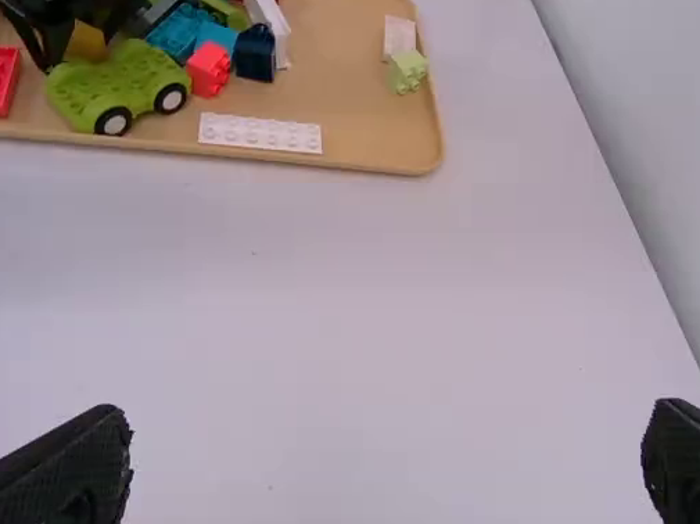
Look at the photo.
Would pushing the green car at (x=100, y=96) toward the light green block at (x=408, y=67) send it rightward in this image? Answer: yes
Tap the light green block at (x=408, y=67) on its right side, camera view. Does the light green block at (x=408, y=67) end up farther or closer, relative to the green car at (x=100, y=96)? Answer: closer
